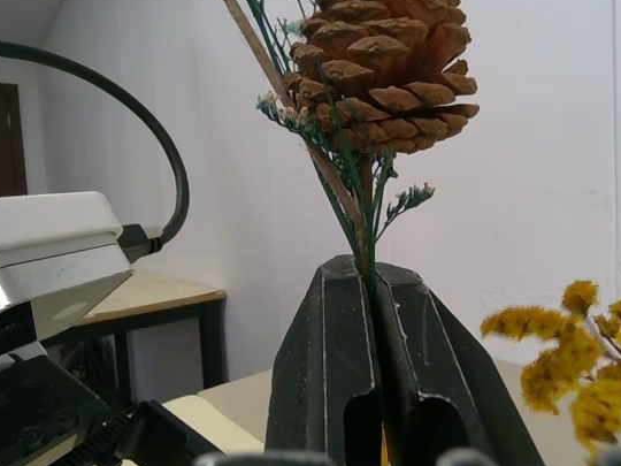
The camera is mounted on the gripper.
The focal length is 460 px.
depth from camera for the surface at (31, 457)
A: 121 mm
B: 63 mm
A
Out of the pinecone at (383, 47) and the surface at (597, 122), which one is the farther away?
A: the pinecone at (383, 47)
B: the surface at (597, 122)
B
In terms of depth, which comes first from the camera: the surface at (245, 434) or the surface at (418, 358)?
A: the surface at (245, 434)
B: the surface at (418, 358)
B
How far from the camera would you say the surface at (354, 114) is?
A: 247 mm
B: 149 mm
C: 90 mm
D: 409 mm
C
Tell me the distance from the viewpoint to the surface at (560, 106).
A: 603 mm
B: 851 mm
A
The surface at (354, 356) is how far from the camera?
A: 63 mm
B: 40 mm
A
